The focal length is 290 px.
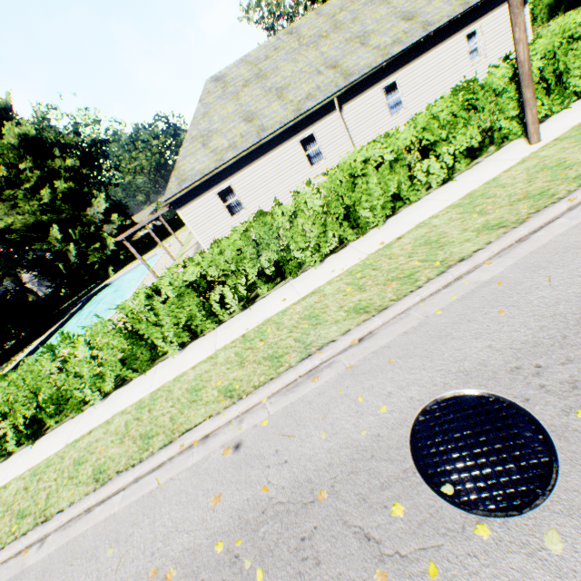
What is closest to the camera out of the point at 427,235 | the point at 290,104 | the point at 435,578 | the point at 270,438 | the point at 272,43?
the point at 435,578

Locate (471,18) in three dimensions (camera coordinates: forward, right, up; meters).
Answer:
(14.59, 9.09, 13.65)

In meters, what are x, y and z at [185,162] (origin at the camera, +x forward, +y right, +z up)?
(14.98, -5.41, 6.58)

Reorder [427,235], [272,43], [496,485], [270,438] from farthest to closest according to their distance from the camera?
[272,43] → [427,235] → [270,438] → [496,485]

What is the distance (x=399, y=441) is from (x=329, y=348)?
5.89 feet

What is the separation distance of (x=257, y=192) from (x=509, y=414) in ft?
48.0

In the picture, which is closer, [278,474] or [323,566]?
[323,566]

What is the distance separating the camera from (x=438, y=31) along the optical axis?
14.1 m

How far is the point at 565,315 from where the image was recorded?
3.22 metres

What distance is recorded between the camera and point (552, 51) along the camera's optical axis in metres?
7.22

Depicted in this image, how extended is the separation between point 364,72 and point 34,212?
3795 cm

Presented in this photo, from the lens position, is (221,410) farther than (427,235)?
No

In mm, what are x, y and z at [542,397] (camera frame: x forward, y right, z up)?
(2705, 2346, -993)

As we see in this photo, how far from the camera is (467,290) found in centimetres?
427

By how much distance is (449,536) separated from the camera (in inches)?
89.4

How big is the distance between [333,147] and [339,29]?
22.5 ft

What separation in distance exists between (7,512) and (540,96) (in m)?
14.7

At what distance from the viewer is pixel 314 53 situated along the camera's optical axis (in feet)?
51.7

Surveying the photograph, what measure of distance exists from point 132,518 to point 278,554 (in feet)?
8.26

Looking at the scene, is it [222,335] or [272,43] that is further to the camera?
[272,43]

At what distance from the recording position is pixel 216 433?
14.9 feet

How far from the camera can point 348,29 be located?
1582 cm

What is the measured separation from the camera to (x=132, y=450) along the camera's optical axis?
5074 millimetres
